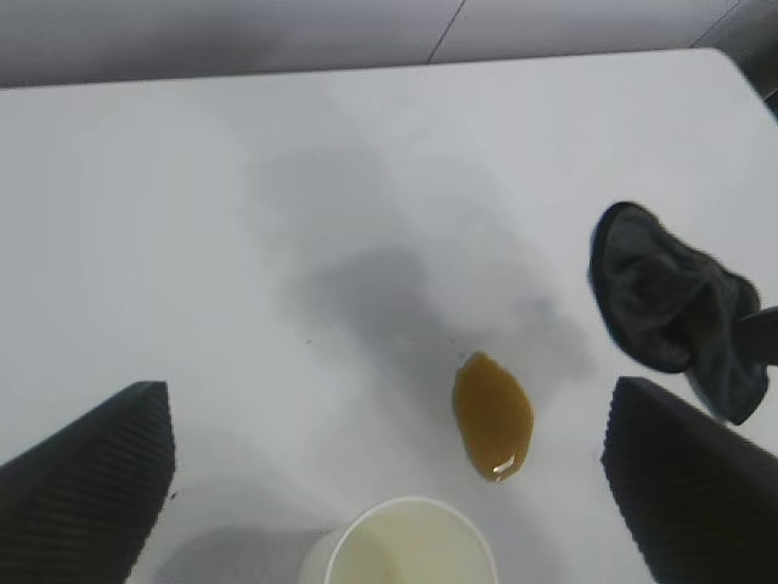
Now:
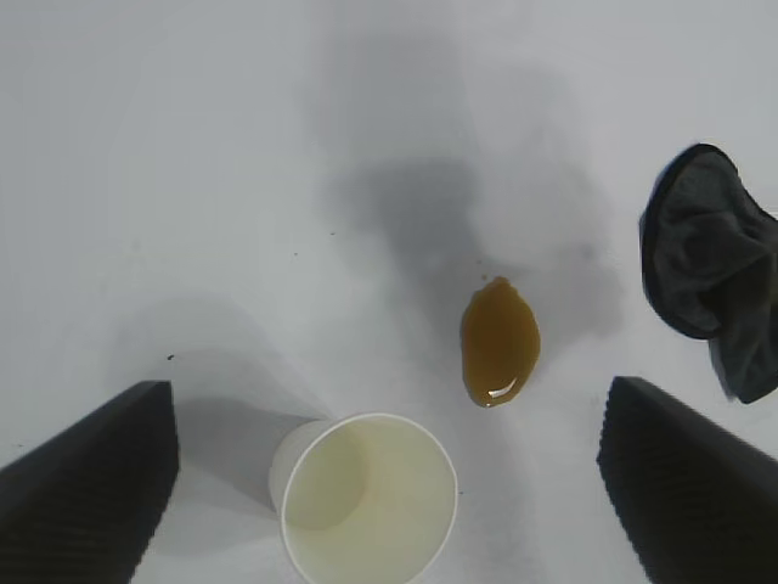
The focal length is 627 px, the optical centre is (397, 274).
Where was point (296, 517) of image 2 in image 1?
out of view
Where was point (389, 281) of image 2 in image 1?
[373, 376]
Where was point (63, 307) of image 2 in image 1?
hidden
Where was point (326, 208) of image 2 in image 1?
[299, 319]
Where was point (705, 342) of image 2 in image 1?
[682, 375]
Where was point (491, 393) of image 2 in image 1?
[497, 469]
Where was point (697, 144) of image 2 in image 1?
[615, 203]
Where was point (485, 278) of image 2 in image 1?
[463, 355]
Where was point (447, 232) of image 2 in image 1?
[417, 320]
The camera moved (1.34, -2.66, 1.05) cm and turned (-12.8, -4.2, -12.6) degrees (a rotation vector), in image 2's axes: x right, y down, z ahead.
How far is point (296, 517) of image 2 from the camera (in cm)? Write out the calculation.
In image 1: out of view, so can't triangulate
Depth by eye ~ 30.5 cm
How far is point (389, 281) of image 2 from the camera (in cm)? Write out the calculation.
In image 1: (373, 376)
Lens distortion: small
Corrected for the turn = (373, 376) rotated by (12.8, 4.2, 12.6) degrees = (413, 233)
Parallax in y = 233 - 281 = -48 px
Pixels from centre = 233 - 274 = -41 px
Depth = (focal length * move down - pixels from centre * move ahead) / parallax = (627 * (-2.66) - (-41) * 1.05) / (-48) = (-1667.82 - (-43.05)) / (-48) = -1624.77 / (-48) = 33.8 cm
